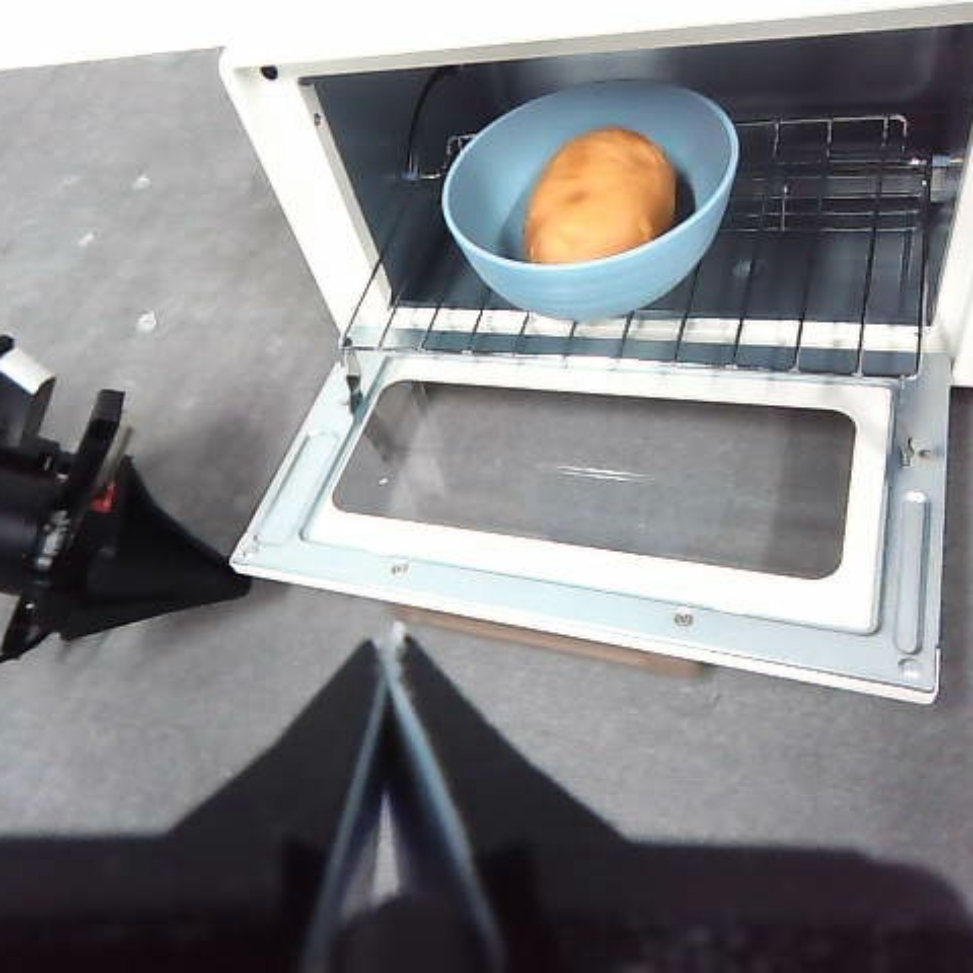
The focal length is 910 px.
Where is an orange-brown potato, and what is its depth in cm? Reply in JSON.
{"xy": [601, 195], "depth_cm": 36.5}
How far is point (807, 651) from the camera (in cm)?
35.2
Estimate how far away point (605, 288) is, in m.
0.362
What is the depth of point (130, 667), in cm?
46.0
